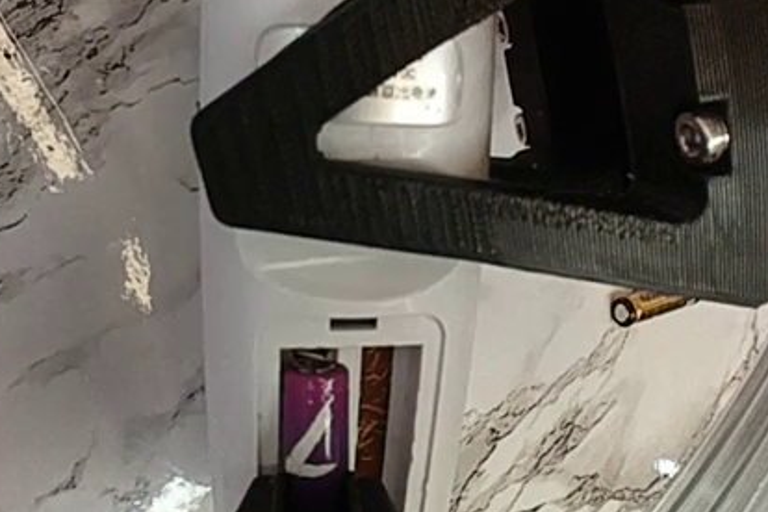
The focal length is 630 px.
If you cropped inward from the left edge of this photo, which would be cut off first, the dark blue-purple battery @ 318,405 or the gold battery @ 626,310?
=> The dark blue-purple battery.
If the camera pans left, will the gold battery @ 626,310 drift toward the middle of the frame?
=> No.
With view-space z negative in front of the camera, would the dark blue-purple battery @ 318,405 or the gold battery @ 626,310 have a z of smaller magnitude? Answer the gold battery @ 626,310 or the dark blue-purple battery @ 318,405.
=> The dark blue-purple battery.
